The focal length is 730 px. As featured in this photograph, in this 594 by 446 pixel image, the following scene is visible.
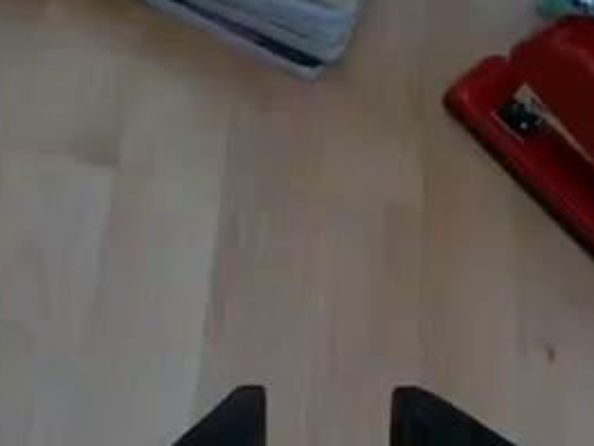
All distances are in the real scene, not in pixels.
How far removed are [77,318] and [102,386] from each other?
2.7cm

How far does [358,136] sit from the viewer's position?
33.0 centimetres

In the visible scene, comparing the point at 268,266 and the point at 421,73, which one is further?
the point at 421,73

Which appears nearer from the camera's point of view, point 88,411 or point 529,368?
point 88,411

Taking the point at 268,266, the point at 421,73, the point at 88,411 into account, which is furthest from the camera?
the point at 421,73

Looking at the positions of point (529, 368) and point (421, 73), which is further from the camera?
point (421, 73)

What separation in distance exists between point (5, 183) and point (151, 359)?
0.089 meters

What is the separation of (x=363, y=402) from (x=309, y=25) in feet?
0.505

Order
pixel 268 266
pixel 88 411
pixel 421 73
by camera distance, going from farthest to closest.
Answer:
pixel 421 73
pixel 268 266
pixel 88 411

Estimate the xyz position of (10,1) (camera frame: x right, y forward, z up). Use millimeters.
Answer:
(-122, 316, 94)

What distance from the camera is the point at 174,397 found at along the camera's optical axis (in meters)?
0.260

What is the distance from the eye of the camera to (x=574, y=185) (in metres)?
0.323

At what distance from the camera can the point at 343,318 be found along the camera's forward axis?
29.0 centimetres

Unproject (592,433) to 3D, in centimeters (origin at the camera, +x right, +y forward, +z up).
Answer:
(11.9, 29.5, -8.5)

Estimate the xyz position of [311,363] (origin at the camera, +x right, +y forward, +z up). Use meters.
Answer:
(0.005, 0.279, -0.054)

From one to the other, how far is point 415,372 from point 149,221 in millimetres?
120

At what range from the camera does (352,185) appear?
318 millimetres

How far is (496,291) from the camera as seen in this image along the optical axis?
0.312 meters

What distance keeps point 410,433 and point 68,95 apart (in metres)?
0.249

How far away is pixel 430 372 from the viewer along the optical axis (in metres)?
0.289

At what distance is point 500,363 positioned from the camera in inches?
11.74

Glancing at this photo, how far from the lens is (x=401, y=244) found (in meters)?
0.311

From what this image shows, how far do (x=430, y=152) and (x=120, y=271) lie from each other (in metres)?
0.148
